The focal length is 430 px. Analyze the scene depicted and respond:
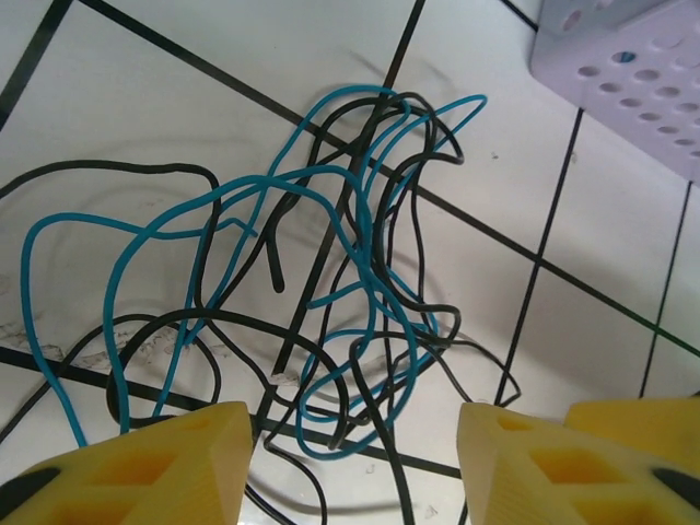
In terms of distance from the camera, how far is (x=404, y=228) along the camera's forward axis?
16.8cm

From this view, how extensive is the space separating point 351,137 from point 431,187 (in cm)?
3.9

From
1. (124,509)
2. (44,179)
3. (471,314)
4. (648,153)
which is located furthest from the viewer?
(648,153)

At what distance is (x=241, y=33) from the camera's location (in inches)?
5.58

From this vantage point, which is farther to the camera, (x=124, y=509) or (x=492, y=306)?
(x=492, y=306)

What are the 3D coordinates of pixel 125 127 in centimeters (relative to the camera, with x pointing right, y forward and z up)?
(-6.6, 12.7, 4.1)

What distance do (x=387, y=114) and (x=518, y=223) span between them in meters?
0.079

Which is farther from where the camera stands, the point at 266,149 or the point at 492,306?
the point at 492,306

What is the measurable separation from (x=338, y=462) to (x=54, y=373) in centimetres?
9.6

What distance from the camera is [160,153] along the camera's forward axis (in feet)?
0.430

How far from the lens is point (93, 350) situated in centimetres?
12.3

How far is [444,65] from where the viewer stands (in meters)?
0.177

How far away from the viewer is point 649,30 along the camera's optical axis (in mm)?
149

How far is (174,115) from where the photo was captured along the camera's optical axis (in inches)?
5.23

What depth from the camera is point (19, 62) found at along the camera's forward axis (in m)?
0.116

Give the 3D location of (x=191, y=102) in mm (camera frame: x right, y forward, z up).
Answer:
(-49, 135, 51)

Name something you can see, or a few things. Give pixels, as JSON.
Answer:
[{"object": "cables", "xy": [329, 275]}]
